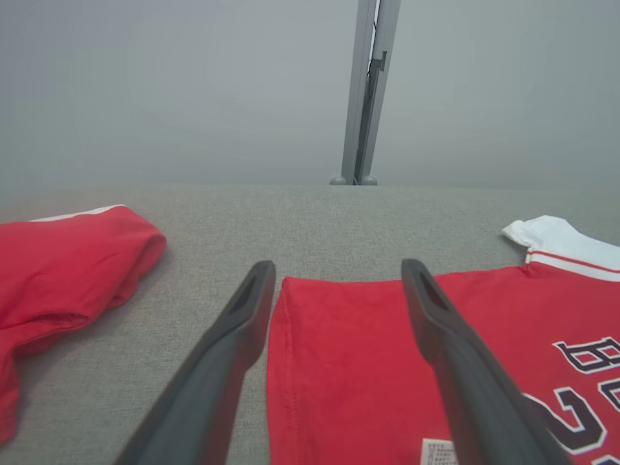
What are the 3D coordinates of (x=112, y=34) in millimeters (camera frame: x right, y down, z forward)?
(-333, -335, 570)

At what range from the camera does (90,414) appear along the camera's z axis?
0.635 ft

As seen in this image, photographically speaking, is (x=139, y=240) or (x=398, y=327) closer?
(x=398, y=327)

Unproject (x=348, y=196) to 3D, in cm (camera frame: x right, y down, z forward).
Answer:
(5.2, -4.9, 42.7)

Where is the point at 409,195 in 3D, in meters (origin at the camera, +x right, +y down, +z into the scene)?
(0.139, -0.052, 0.434)

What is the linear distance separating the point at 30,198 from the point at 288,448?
447 millimetres

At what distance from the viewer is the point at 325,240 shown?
1.077ft

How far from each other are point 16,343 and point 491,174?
847mm

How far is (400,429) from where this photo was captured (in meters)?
0.179

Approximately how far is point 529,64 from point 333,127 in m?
0.412

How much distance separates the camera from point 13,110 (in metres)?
0.640

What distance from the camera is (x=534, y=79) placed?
609mm

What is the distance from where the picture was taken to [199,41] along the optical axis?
577mm

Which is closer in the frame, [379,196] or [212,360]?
[212,360]

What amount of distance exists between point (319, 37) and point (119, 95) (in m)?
0.384

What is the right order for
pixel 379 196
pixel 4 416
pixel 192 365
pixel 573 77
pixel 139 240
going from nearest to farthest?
pixel 192 365
pixel 4 416
pixel 139 240
pixel 379 196
pixel 573 77

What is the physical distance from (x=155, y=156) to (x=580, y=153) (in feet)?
3.199

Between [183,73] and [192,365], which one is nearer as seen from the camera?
[192,365]

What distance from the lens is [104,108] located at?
64.4 centimetres

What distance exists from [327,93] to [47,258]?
53.7cm

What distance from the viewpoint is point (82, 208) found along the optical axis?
1.264ft

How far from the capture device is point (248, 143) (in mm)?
687

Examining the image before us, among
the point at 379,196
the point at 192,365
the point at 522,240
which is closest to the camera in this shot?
the point at 192,365
